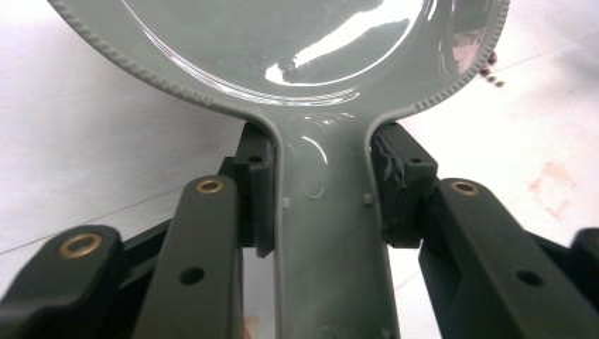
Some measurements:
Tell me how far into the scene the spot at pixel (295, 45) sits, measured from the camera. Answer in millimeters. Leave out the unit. 118
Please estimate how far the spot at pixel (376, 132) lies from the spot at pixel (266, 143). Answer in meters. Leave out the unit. 0.035
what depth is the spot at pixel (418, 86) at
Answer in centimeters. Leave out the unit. 10.9
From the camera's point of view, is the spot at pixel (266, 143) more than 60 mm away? Yep
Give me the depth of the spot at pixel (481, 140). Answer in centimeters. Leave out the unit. 22.2
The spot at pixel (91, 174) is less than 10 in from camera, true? Yep
